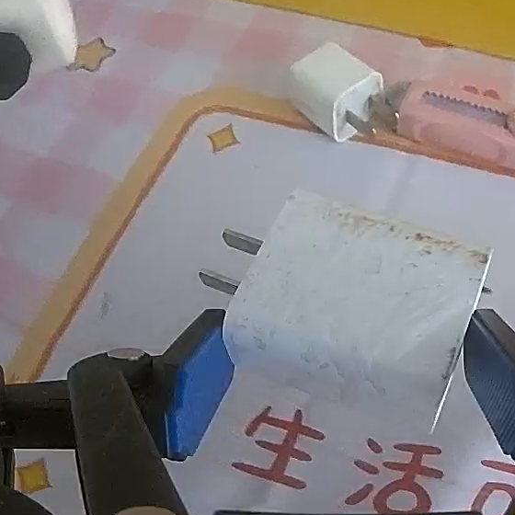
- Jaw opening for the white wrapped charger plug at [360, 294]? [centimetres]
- Best guess: 4.5 centimetres.
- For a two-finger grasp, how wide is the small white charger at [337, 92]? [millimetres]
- 37 millimetres, roughly.
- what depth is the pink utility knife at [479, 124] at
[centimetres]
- About 26.8 centimetres from the camera.
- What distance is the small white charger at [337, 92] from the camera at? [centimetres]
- Close to 26.9 centimetres.
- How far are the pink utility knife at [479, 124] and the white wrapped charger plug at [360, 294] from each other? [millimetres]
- They're about 151 millimetres apart.
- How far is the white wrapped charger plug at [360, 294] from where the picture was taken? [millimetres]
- That's 132 millimetres.
